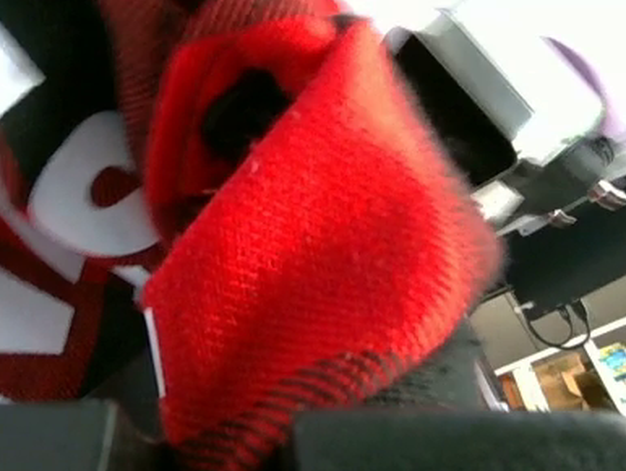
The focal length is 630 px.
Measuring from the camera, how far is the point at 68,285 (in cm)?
12.2

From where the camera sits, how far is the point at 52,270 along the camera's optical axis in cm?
12.2

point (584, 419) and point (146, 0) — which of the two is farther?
point (146, 0)

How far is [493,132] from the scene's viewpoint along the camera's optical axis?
15.8 cm

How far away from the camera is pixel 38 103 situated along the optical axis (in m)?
0.107

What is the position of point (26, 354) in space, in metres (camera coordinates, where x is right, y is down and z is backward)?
(-0.057, 0.024, -0.120)

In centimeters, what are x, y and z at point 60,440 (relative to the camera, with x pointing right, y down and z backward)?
(-1.6, 1.3, -3.9)

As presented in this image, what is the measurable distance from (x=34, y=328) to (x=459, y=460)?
0.107m

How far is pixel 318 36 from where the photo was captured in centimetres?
8.5

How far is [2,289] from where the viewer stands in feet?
0.398

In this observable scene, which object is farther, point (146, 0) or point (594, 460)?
point (146, 0)

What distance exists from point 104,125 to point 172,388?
6.0 centimetres

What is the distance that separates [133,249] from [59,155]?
0.022m

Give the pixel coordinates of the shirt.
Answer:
(302, 236)

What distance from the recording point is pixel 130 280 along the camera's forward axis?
0.122 metres

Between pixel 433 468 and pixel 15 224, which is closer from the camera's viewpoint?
pixel 433 468

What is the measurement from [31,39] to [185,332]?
65 millimetres

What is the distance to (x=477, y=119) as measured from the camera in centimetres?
15.8
